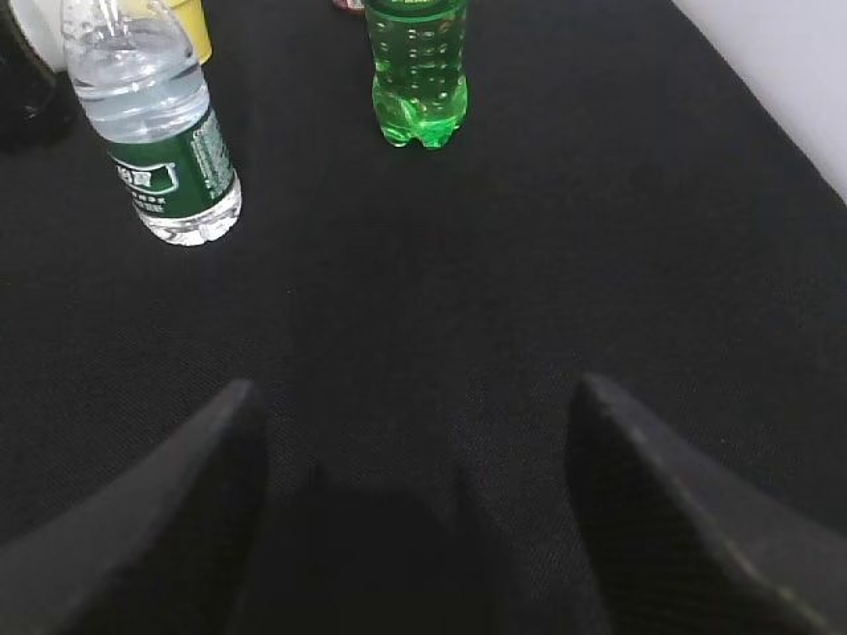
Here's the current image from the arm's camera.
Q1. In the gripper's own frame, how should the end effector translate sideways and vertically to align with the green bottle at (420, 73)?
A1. 0.5 cm to the right and 3.6 cm up

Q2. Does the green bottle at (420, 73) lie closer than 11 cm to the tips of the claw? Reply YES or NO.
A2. NO

